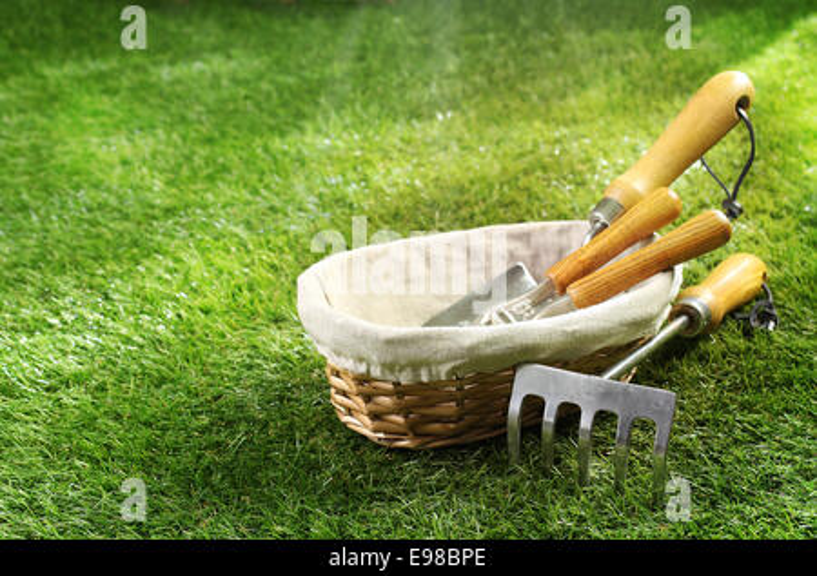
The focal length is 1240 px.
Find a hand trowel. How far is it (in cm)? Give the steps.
Position in the image: (570, 264)
Opposite edges: (427, 326), (679, 204)
Size in pixels = sqrt((679 - 427)^2 + (326 - 204)^2) = 280 px
Real size: about 23.6 cm
Depth = focal length * real size / size in pixels = 1240 * 23.6 / 280 = 104.5 cm
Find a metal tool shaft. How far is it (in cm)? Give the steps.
Position in the image: (649, 347)
Opposite edges: (601, 377), (689, 317)
Size in pixels = sqrt((689 - 601)^2 + (377 - 317)^2) = 107 px
Real size: about 9.2 cm
Depth = focal length * real size / size in pixels = 1240 * 9.2 / 107 = 106.6 cm
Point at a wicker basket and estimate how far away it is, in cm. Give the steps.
Position in the image: (458, 360)
Opposite edges: (327, 360), (669, 306)
Size in pixels = sqrt((669 - 327)^2 + (360 - 306)^2) = 346 px
Real size: about 26.9 cm
Depth = focal length * real size / size in pixels = 1240 * 26.9 / 346 = 96.4 cm
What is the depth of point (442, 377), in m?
0.934
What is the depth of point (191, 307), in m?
1.250
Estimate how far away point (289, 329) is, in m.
1.211
